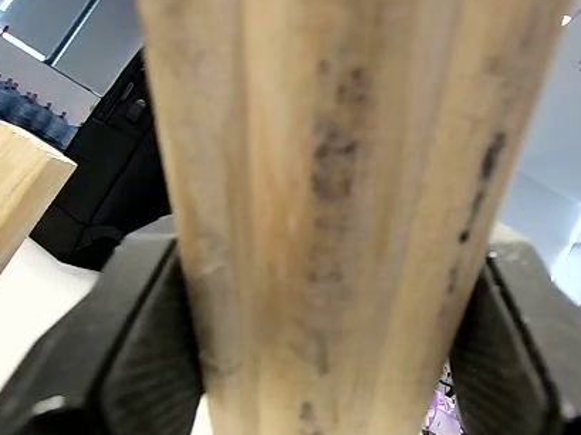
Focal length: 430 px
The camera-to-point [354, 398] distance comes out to 7.2 cm.
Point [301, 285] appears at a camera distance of 5.9 cm.
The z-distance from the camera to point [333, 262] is 5.7 cm.
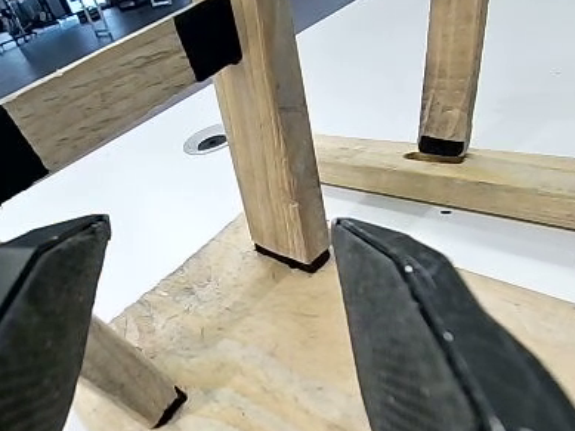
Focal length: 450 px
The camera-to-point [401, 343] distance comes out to 6.8 cm.
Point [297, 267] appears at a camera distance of 20.9 cm.
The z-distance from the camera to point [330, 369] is 16.2 cm.
